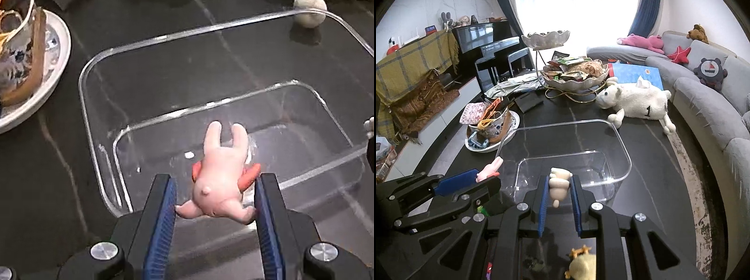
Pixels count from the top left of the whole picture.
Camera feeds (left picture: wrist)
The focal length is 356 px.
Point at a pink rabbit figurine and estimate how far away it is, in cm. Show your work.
Location: (219, 183)
Edges: (192, 168), (257, 176)
Apparent span = √((257 − 192)² + (176 − 168)²) = 65 px
True span ≈ 2.3 cm
Depth = focal length × true span / apparent span = 356 × 2.3 / 65 = 12.6 cm
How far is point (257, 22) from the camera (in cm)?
30.4
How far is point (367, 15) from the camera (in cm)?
48.5
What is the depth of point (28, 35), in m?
0.331
